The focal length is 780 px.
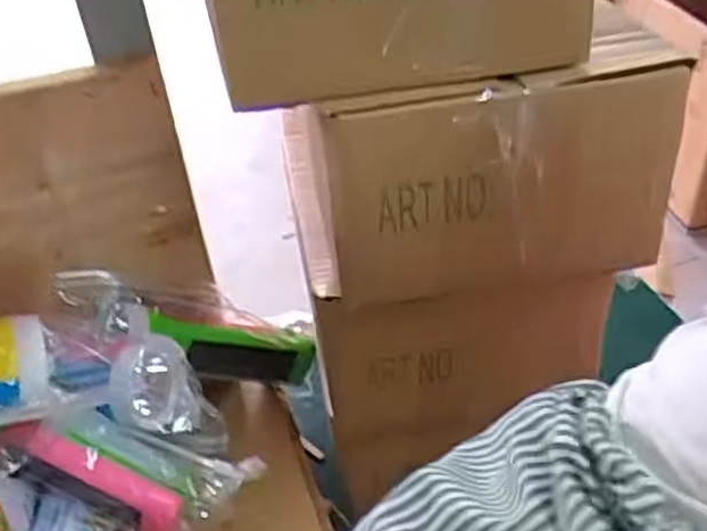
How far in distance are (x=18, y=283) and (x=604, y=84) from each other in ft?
1.363

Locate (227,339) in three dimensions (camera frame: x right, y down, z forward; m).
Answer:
(-0.097, 0.057, 0.598)

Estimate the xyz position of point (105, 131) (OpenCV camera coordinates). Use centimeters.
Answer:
(-16.8, -9.1, 52.5)

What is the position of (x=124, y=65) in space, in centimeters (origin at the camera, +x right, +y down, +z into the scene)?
(-15.0, -13.1, 50.6)

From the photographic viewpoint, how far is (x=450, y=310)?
0.434 meters

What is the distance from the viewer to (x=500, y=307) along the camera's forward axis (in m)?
0.436

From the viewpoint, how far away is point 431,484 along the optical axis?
0.240m

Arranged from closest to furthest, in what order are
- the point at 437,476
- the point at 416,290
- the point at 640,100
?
the point at 437,476 < the point at 640,100 < the point at 416,290

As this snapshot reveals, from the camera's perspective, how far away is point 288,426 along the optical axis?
0.613 meters

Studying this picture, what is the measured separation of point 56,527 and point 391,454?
214 millimetres

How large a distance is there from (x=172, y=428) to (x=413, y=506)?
0.294 m

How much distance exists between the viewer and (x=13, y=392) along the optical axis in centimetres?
42.9

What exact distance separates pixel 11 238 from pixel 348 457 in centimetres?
27.6

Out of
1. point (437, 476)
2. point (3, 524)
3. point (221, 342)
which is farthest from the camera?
point (221, 342)

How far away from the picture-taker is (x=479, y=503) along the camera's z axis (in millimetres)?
227

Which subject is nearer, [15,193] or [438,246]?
[438,246]

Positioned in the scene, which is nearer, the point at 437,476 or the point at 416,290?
the point at 437,476

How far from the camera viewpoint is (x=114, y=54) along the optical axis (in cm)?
50.2

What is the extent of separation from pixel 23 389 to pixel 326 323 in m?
0.173

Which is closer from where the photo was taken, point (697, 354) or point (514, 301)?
point (697, 354)

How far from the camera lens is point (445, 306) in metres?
0.430

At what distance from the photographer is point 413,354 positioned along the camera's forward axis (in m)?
0.461

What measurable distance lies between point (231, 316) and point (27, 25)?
25.6 cm
